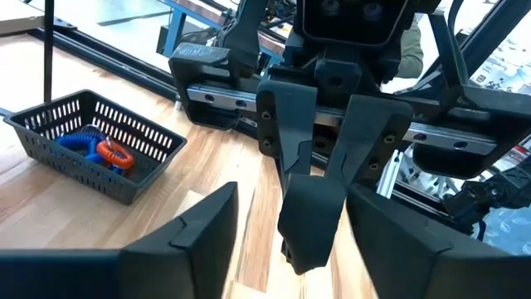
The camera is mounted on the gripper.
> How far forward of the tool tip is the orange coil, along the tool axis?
21.9cm
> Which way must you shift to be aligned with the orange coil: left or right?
left
